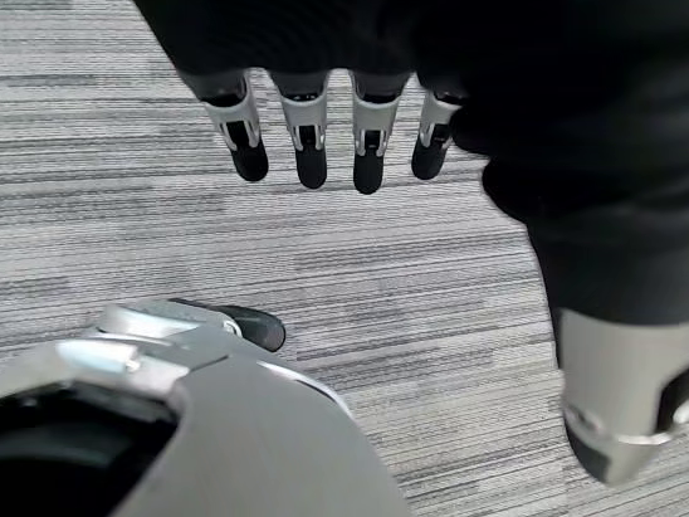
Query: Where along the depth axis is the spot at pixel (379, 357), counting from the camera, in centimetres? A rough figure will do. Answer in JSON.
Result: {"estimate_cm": 61}
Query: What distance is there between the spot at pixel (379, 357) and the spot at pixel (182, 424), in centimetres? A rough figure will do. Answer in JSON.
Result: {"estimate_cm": 52}
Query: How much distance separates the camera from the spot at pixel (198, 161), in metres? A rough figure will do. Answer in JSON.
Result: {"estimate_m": 0.61}
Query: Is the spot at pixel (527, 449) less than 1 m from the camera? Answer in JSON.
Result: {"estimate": true}
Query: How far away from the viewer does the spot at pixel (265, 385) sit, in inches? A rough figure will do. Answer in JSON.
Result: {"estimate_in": 5}
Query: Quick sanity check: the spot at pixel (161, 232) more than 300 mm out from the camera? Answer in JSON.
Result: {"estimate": true}
